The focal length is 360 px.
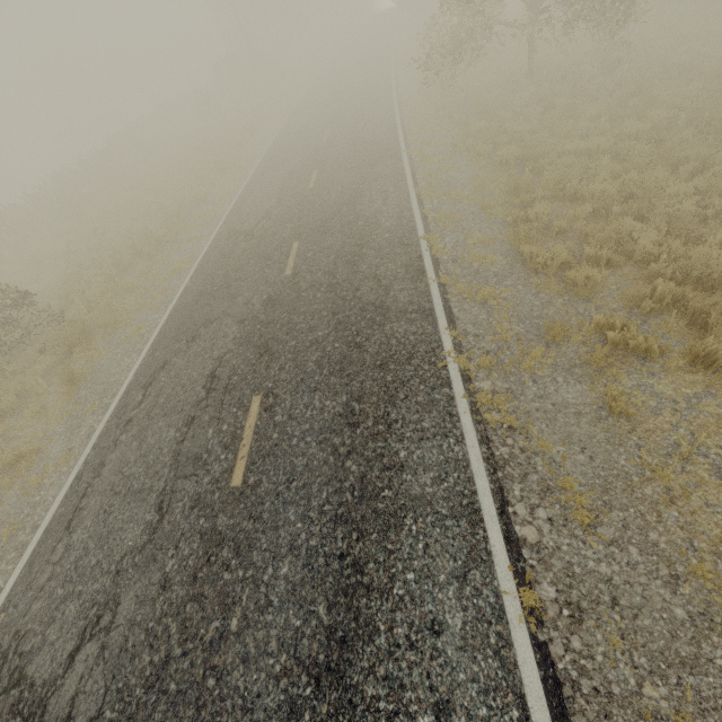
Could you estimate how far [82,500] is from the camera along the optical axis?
6.28 m

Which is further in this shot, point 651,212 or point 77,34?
point 77,34

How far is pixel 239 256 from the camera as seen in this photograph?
11211 millimetres

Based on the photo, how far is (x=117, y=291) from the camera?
1238 centimetres

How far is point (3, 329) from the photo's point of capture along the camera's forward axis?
1015 centimetres

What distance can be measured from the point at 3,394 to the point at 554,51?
87.5ft

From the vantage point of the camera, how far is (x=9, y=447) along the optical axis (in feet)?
26.2

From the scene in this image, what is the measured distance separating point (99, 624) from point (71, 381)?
6.49 m

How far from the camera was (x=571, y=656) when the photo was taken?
359cm

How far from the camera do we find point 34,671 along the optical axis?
4.55 meters

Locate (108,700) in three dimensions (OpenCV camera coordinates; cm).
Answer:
(-287, 386, 411)

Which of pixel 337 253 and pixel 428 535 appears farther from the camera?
pixel 337 253

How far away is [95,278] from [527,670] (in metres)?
15.4

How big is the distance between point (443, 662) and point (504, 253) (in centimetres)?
768

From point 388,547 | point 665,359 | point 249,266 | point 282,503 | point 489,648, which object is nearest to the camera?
point 489,648

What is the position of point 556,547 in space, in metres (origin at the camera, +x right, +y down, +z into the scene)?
(2.30, 2.20, 4.25)

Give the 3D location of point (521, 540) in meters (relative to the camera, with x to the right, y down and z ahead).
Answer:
(1.94, 2.17, 4.36)

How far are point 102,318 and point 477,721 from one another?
1181cm

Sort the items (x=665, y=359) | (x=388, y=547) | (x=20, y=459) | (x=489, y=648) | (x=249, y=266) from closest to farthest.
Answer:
1. (x=489, y=648)
2. (x=388, y=547)
3. (x=665, y=359)
4. (x=20, y=459)
5. (x=249, y=266)

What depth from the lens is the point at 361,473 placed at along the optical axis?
207 inches

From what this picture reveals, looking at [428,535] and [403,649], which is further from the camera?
[428,535]
